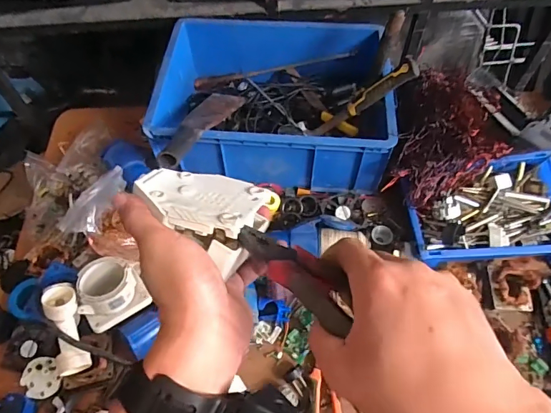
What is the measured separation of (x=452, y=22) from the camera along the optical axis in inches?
52.92

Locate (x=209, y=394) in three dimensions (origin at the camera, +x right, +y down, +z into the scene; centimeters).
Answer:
(-3.8, 10.9, 24.3)

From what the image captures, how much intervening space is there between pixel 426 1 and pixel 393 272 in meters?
1.007

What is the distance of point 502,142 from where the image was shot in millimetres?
843

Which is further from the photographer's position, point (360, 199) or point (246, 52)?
point (246, 52)

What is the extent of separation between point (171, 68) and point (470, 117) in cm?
61.4

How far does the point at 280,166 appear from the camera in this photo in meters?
0.903

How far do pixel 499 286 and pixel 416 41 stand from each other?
0.685 m

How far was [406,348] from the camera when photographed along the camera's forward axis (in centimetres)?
19.1

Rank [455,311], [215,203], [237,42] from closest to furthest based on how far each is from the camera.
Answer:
[455,311] < [215,203] < [237,42]

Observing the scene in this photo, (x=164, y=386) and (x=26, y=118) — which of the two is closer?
(x=164, y=386)

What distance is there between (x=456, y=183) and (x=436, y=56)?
0.766m

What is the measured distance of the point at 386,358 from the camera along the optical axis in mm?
192

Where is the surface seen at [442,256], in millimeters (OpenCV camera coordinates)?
(310, 94, 775)

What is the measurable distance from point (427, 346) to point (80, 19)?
1067 millimetres

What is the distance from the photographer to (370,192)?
913 mm

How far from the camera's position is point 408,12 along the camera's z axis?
1038mm

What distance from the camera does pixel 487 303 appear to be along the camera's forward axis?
0.775 m

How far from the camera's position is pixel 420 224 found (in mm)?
797

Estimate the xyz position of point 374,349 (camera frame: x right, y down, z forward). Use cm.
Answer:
(4.6, 6.7, 19.6)

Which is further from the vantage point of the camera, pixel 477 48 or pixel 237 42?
pixel 477 48

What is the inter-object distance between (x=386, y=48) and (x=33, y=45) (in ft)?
4.673

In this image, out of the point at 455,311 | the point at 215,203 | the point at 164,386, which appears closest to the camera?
the point at 455,311
